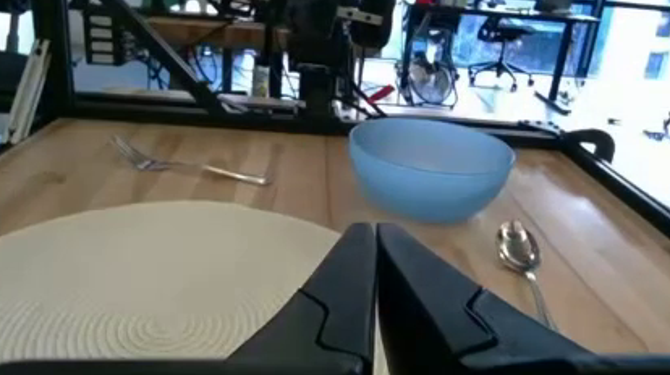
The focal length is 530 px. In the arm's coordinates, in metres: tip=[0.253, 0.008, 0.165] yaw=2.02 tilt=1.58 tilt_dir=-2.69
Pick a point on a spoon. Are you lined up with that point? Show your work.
Spoon: pixel (517, 243)
Going straight down, the gripper lands: below the picture
Gap right in the picture ≈ 0.157 m
Gap up in the picture ≈ 0.319 m
Picture right, in the arm's axes = (cos(yaw), sin(yaw)) = (cos(2.02), sin(2.02)) = (-0.434, 0.901)
Picture up, in the arm's axes = (-sin(yaw), cos(yaw)) = (-0.901, -0.434)
Move = gap right * picture right + gap up * picture up = 0.157 * (-0.434, 0.901) + 0.319 * (-0.901, -0.434) = (-0.356, 0.003) m
Target = tip + move = (0.253, 0.008) + (-0.356, 0.003) = (-0.103, 0.011) m
Distance to move = sqrt((-0.356)^2 + 0.003^2) = 0.356 m
Lined up (within 0.02 m)? 0.356 >= 0.02, so no
